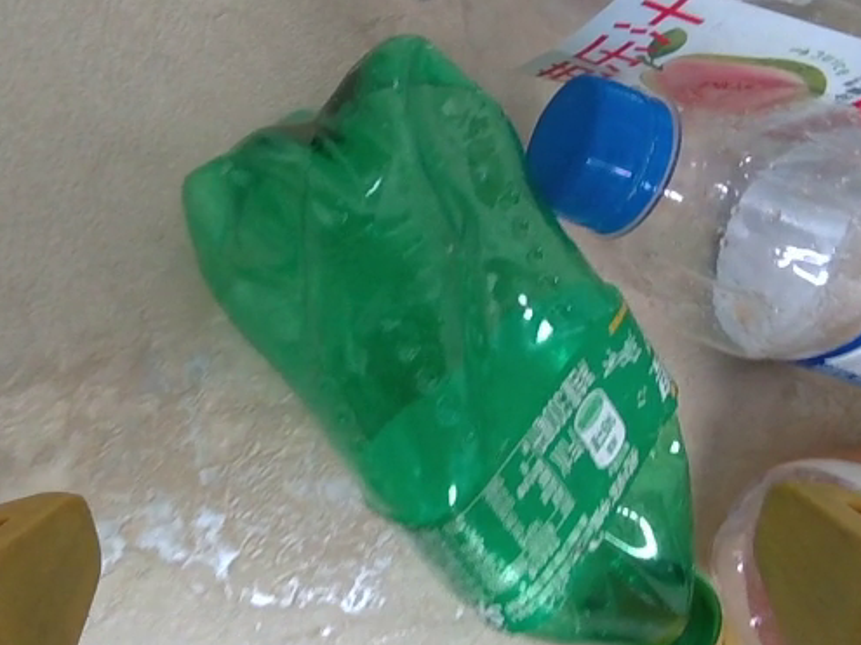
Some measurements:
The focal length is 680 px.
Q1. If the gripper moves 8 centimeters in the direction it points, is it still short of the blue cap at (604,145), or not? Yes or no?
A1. no

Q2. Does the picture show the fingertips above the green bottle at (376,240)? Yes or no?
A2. no

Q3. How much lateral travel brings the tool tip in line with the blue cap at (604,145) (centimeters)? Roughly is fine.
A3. 4 centimeters to the right

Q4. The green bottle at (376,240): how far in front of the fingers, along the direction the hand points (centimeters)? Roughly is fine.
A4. approximately 3 centimeters

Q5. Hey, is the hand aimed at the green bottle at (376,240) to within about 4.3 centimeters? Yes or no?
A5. yes

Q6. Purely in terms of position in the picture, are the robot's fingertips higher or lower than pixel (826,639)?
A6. higher

